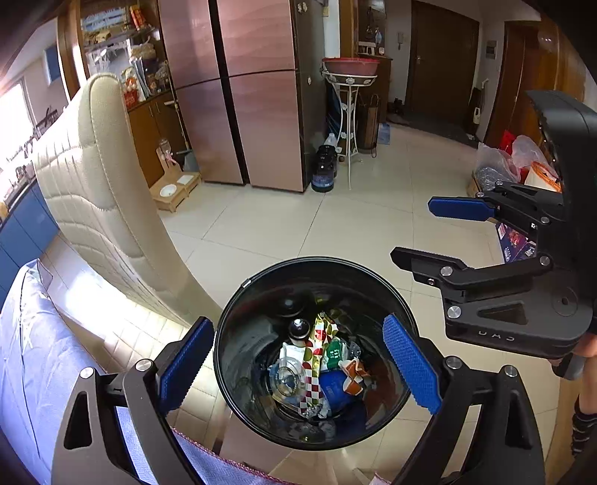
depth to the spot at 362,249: 115.1 centimeters
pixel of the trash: 321,363
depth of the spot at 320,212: 133.6 centimeters
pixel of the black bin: 262,283
